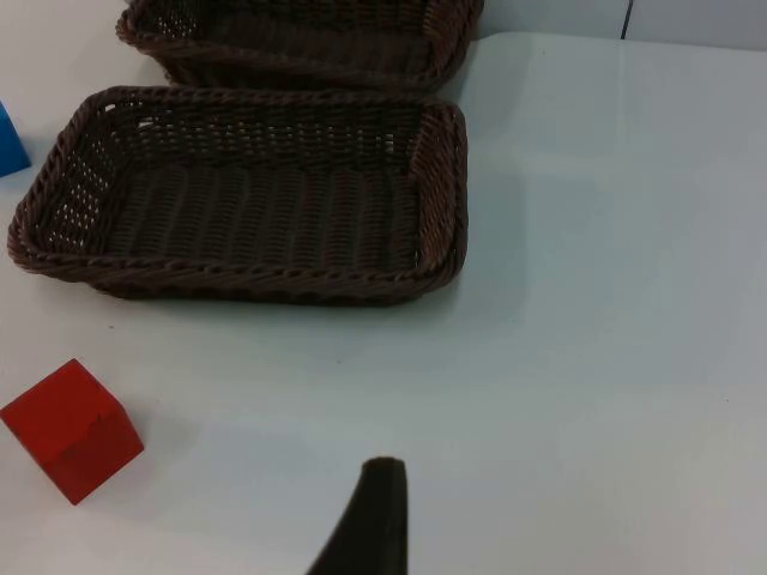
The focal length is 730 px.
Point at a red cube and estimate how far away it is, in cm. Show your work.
Location: (70, 424)
Edge pixels: (37, 384), (112, 473)
Size in the image = √((112 − 37)² + (473 − 384)²) = 116 px
Real size ≈ 6.5 cm
Depth = focal length × real size / size in the image = 730 × 6.5 / 116 = 40.9 cm
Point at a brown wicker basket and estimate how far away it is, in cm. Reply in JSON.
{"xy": [237, 194], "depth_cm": 56.3}
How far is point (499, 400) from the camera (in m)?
0.454
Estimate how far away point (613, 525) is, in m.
0.401
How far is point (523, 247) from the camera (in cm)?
53.8
